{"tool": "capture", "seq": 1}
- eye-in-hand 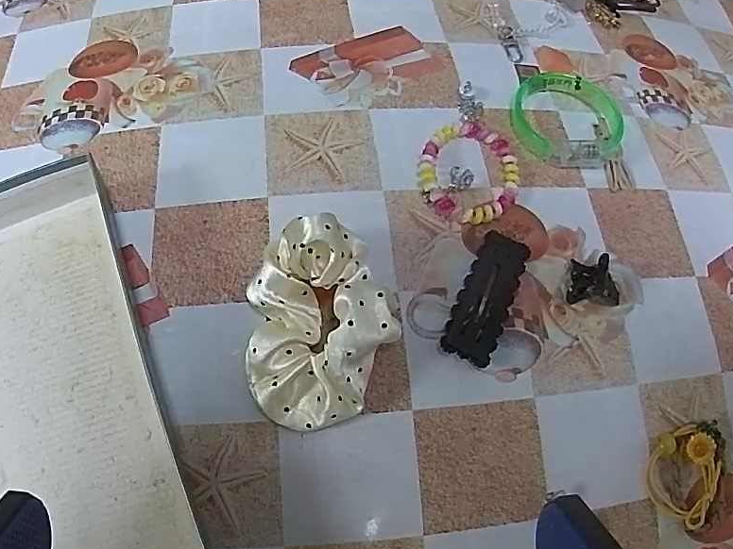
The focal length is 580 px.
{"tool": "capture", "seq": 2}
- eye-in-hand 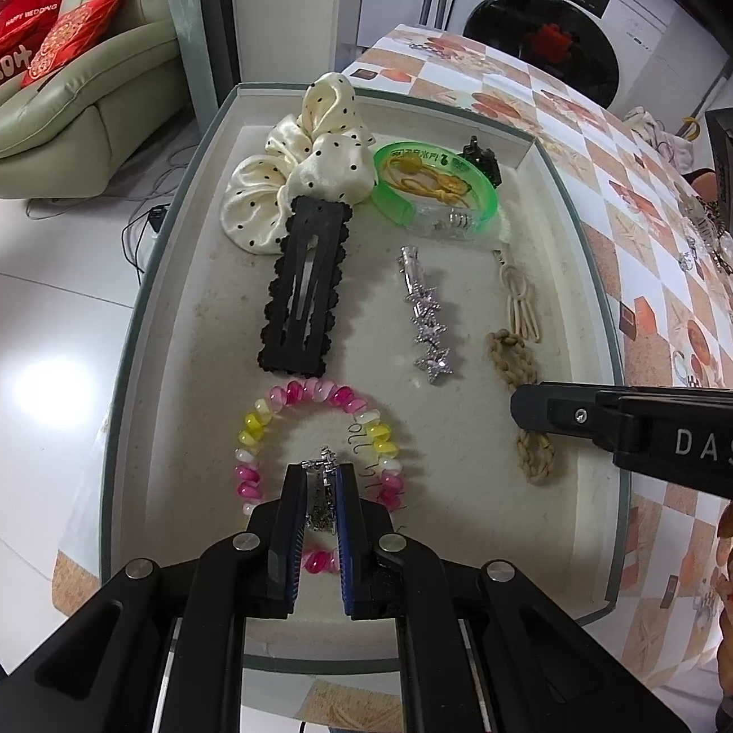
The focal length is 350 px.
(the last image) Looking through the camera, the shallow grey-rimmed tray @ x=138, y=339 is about eleven centimetres away.
